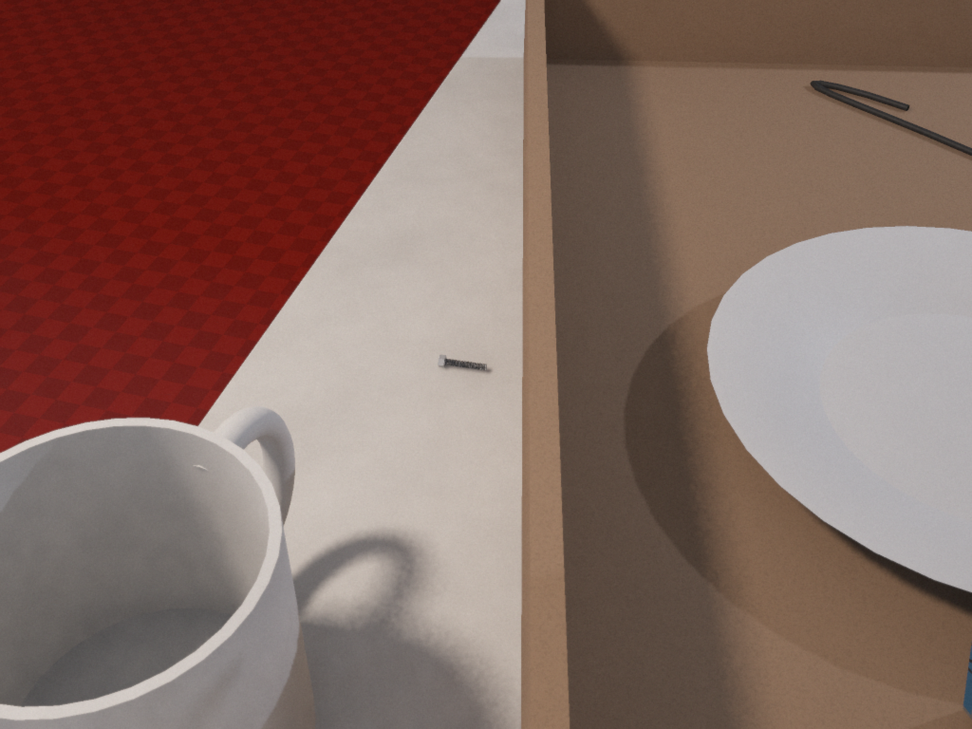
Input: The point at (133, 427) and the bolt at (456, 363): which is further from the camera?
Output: bolt at (456, 363)
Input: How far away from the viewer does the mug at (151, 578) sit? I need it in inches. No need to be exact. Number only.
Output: 13
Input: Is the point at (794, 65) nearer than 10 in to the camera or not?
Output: No
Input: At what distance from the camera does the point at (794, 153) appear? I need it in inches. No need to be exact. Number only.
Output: 22
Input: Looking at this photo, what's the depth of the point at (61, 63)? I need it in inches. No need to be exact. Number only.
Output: 89
